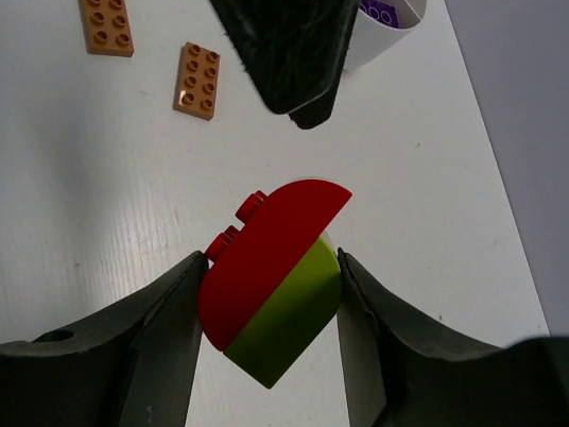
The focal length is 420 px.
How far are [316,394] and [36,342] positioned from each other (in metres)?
0.32

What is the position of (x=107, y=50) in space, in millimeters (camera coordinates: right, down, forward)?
(-137, -126, 321)

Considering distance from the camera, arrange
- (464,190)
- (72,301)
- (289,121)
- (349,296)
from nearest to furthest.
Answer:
(349,296), (72,301), (289,121), (464,190)

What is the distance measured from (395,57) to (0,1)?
420mm

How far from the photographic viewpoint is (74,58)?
312 mm

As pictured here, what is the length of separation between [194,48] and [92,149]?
12.9 centimetres

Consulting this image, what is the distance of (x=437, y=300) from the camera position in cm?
46.1

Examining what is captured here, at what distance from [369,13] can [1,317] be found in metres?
0.38

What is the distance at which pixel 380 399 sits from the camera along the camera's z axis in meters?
0.07

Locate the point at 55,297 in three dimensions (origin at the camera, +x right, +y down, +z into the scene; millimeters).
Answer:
(-147, 54, 267)

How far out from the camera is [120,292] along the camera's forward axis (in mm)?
289

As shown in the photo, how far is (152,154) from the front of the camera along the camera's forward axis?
0.33 m

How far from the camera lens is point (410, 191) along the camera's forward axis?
481 mm

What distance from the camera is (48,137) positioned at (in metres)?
0.29

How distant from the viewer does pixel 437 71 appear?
577 millimetres

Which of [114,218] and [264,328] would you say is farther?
[114,218]

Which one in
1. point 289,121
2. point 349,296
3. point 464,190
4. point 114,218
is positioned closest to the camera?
point 349,296

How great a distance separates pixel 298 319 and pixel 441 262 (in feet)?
1.30

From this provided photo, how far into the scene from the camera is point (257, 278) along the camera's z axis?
12.6cm

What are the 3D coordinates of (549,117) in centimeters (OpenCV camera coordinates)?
(34.9, -12.7, 53.9)

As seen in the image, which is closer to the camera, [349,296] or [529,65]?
[349,296]

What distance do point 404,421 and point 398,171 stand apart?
0.44 meters

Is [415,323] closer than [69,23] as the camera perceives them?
Yes
